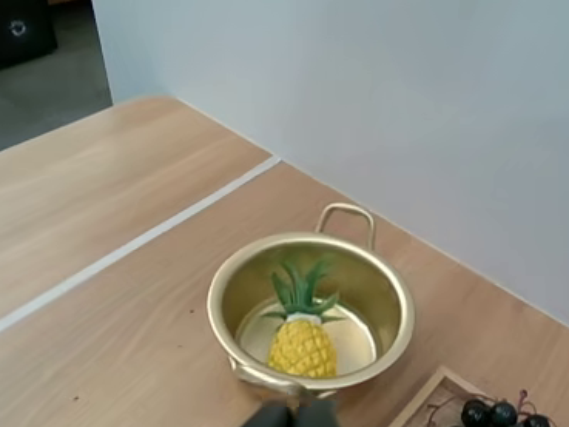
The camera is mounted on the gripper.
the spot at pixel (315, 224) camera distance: 659 mm
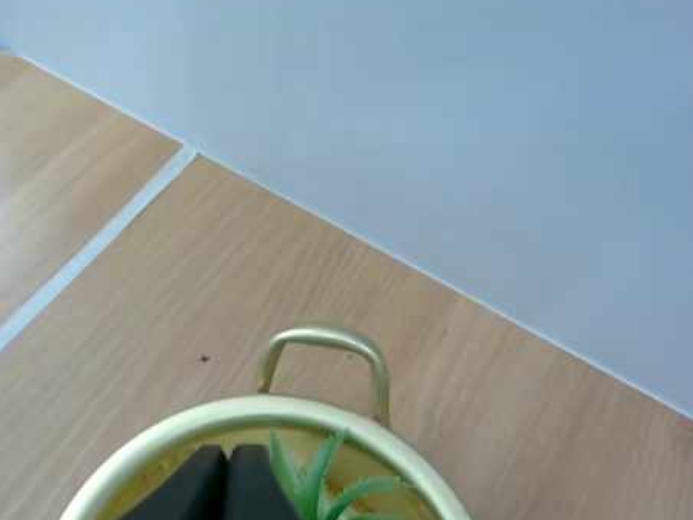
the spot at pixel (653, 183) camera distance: 230 mm
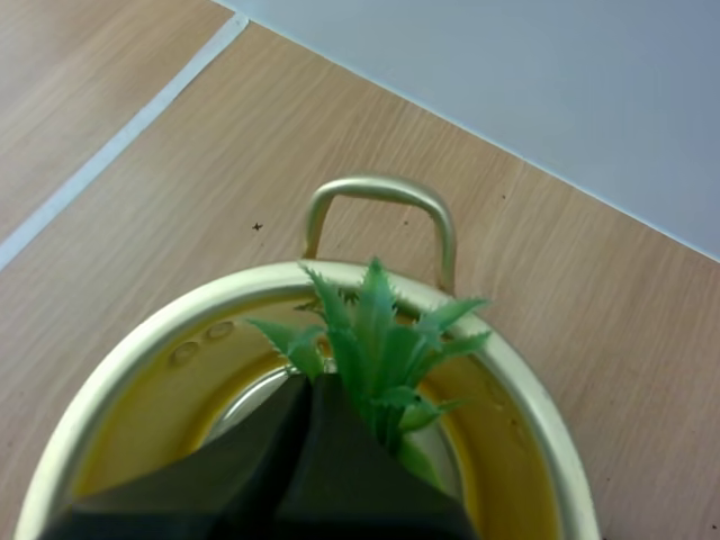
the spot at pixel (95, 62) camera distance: 283 mm
